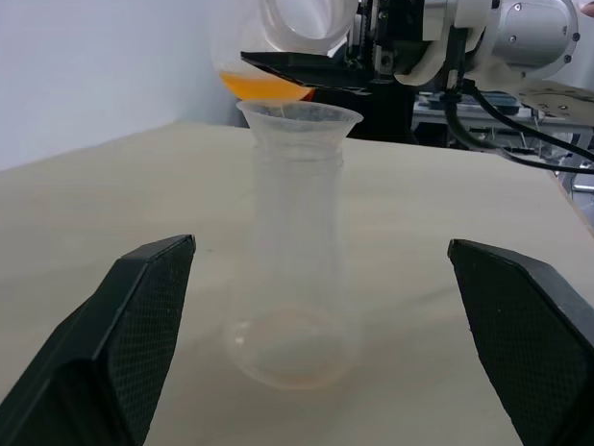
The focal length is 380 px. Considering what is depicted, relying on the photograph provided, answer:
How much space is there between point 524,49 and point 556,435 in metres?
0.246

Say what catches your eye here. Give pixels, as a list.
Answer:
- clear funnel [298, 118]
- orange liquid [262, 86]
- frosted bottle [296, 244]

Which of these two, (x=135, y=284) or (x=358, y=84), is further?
(x=358, y=84)

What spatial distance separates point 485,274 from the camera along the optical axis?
85mm

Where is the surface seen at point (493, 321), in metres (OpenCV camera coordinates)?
(0.042, 0.021, 0.080)

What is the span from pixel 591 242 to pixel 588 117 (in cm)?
20.8

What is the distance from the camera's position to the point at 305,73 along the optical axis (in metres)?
0.232

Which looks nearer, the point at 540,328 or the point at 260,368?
the point at 540,328

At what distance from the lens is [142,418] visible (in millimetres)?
68

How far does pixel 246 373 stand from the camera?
0.225 meters

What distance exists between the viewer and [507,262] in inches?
3.05

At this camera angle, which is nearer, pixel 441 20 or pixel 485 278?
pixel 485 278

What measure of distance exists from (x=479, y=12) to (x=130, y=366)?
24.0 centimetres

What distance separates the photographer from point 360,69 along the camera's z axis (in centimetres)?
23.3

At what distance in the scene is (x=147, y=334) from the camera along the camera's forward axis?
0.070 meters

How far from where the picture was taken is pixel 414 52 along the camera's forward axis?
22.2 centimetres

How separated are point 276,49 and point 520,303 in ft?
0.733

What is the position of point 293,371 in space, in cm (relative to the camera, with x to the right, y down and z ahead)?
(-0.2, 9.0, 22.8)
